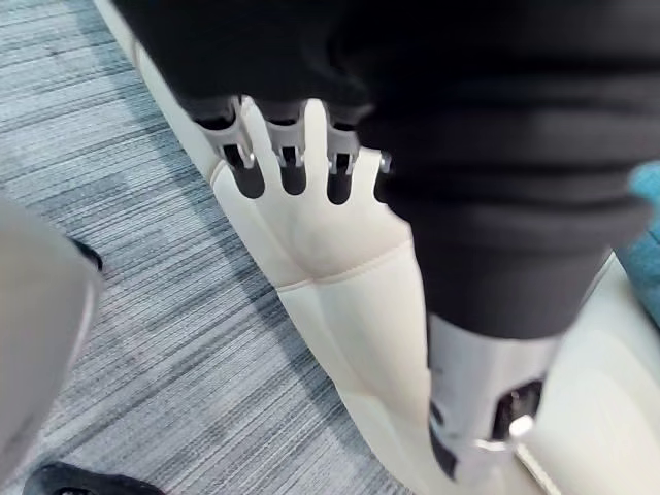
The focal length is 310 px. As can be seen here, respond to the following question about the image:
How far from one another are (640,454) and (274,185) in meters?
0.418

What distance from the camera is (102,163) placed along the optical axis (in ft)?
1.767

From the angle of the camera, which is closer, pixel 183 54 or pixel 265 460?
pixel 183 54

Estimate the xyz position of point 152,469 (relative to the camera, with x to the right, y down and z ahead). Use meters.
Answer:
(-0.306, 0.351, 0.512)

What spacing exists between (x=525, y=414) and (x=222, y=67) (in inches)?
3.90

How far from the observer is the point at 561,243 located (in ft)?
0.157

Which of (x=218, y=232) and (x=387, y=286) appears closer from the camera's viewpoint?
(x=387, y=286)

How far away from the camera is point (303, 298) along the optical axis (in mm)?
425

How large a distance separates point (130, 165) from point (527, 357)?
2.186 ft

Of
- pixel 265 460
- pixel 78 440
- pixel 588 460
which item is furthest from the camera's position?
pixel 265 460

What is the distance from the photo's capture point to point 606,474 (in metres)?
0.250

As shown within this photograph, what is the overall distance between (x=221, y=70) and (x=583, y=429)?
36.1 centimetres

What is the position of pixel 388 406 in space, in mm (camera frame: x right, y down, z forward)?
(66, 195, 404)

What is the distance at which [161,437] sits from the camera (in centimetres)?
52.4

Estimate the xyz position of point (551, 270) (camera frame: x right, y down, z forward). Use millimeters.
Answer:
(35, 2, 50)

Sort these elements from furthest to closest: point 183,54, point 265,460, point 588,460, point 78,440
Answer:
point 265,460, point 78,440, point 588,460, point 183,54

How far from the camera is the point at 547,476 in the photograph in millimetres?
275

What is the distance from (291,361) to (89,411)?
1.088 feet

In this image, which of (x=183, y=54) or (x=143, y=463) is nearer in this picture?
(x=183, y=54)

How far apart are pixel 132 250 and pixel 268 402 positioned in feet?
1.231

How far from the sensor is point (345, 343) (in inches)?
15.85

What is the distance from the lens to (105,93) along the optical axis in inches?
21.84

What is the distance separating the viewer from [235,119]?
111mm
